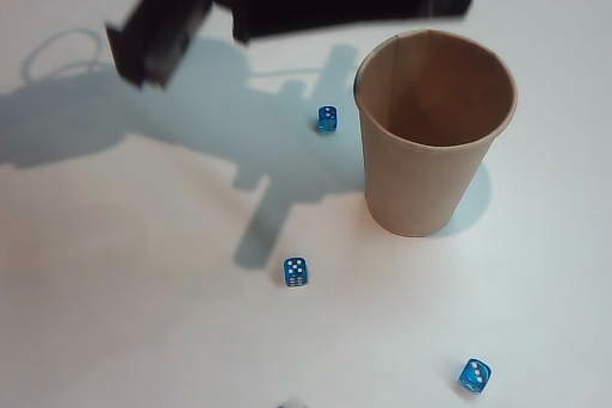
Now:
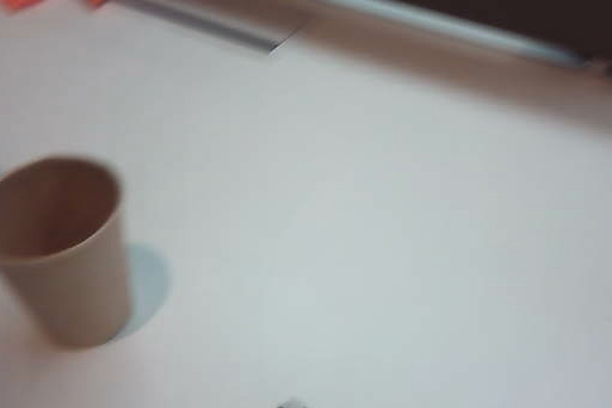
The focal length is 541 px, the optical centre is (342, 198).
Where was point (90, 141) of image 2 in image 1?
hidden
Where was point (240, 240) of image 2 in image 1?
[567, 166]
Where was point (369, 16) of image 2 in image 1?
out of view
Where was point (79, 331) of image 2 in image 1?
[409, 222]
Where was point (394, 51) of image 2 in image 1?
out of view
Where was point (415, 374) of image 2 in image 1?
out of view
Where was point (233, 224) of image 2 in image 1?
[559, 145]
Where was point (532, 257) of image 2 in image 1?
out of view
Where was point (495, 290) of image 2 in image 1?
out of view
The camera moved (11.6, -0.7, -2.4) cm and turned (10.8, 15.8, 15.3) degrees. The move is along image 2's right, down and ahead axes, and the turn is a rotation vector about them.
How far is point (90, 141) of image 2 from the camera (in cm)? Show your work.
In image 1: hidden, so can't triangulate
Depth ≈ 46.0 cm
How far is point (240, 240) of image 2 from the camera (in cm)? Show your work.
In image 1: (567, 166)
Lens distortion: small
Without the rotation = (567, 166) rotated by (-10.8, -15.8, -15.3) degrees = (406, 231)
Shift in x = 406 − 240 = 166 px
Pixels from centre = 406 − 342 = 64 px
Depth = (focal length × move right − pixels from centre × move ahead) / shift = (541 × 11.6 − 64 × (-2.4)) / 166 = (6275.6 − (-153.6)) / 166 = 6429.2 / 166 = 38.7 cm
